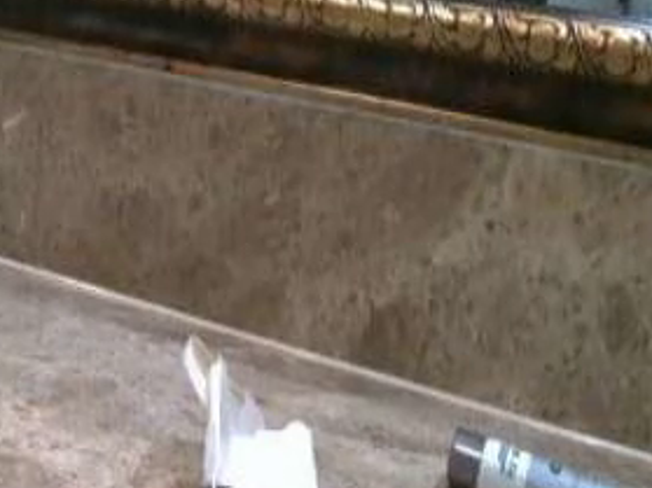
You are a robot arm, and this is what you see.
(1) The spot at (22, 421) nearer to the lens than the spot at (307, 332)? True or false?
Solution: true
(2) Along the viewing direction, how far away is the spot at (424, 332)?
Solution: 19.3 in
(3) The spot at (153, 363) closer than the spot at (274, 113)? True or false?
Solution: true
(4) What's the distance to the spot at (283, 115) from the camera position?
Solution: 19.5 in
